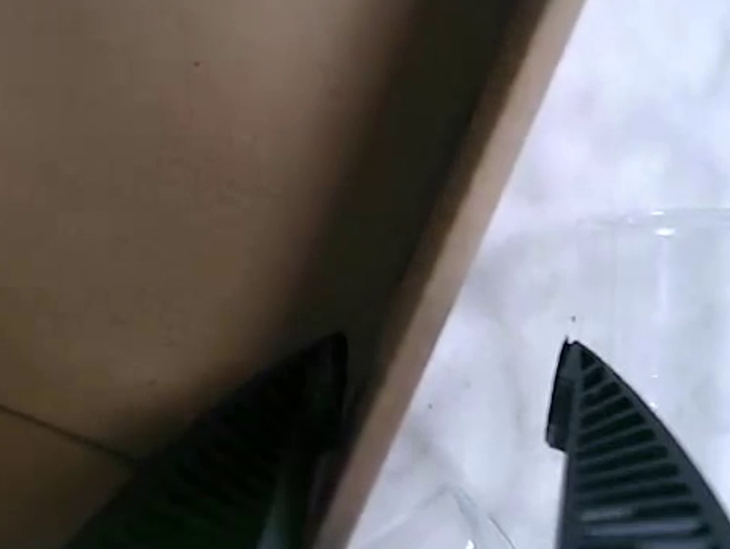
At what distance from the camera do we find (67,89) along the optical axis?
0.471 ft

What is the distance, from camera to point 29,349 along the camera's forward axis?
151mm

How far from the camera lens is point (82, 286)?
0.149m

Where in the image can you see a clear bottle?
(718,336)

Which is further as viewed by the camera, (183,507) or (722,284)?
(722,284)

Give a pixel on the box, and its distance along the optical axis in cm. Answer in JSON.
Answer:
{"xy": [465, 224], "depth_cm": 10.2}

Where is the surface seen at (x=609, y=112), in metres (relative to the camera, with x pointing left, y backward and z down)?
(-0.051, -0.148, -0.034)

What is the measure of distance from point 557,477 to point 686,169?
0.072m

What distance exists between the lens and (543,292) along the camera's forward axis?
151 mm

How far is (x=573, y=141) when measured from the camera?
0.149m

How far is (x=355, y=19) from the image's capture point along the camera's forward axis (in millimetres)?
139

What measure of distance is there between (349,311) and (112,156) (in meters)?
0.056

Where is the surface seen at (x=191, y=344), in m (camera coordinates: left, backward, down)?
(0.036, -0.150, 0.015)

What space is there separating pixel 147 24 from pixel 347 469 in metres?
0.093

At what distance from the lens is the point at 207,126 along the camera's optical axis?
5.66 inches

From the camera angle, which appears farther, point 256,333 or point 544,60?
point 256,333

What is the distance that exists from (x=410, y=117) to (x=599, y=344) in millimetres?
63

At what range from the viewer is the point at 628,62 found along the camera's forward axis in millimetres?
148
